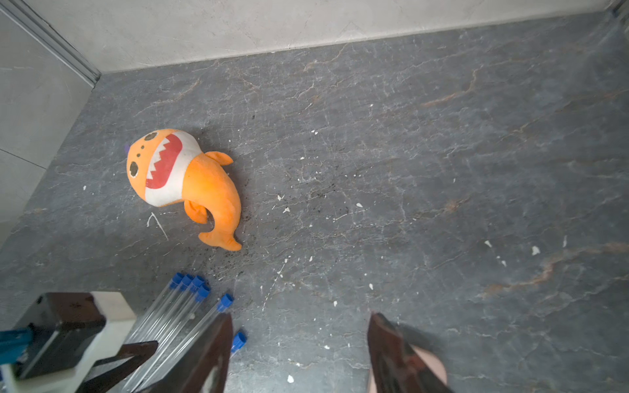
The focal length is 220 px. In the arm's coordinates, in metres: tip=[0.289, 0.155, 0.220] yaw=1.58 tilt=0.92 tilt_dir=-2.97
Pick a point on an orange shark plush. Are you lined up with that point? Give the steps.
Orange shark plush: at (173, 174)
Where the gripper would land if lowered straight down: (337, 313)
Offset right in the picture ~ -0.222 m
Offset up in the picture ~ 0.169 m
Picture right, in the arm's axes = (cos(yaw), sin(yaw)) = (cos(1.58), sin(1.58)) = (-0.009, 1.000)
Picture up, in the arm's axes = (-sin(yaw), cos(yaw)) = (-1.000, -0.009)
Move = offset right * picture right + offset up * picture up = -0.222 * (-0.009, 1.000) + 0.169 * (-1.000, -0.009) = (-0.167, -0.224) m
Goal = tip + move = (0.289, 0.155) + (-0.167, -0.224) = (0.122, -0.069) m
Distance to move = sqrt((-0.167)**2 + (-0.224)**2) = 0.279 m
Lined up (within 0.02 m)? 0.279 >= 0.02, so no
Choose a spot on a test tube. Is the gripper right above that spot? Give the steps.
Test tube: at (221, 306)
Where the gripper would land if lowered straight down: (337, 313)
Offset right in the picture ~ -0.157 m
Offset up in the picture ~ 0.006 m
Picture right, in the arm's axes = (cos(yaw), sin(yaw)) = (cos(1.58), sin(1.58)) = (-0.009, 1.000)
Picture up, in the arm's axes = (-sin(yaw), cos(yaw)) = (-1.000, -0.009)
Move = offset right * picture right + offset up * picture up = -0.157 * (-0.009, 1.000) + 0.006 * (-1.000, -0.009) = (-0.005, -0.157) m
Goal = tip + move = (0.289, 0.155) + (-0.005, -0.157) = (0.284, -0.002) m
Distance to move = sqrt((-0.005)**2 + (-0.157)**2) = 0.157 m
Lined up (within 0.02 m)? 0.157 >= 0.02, so no
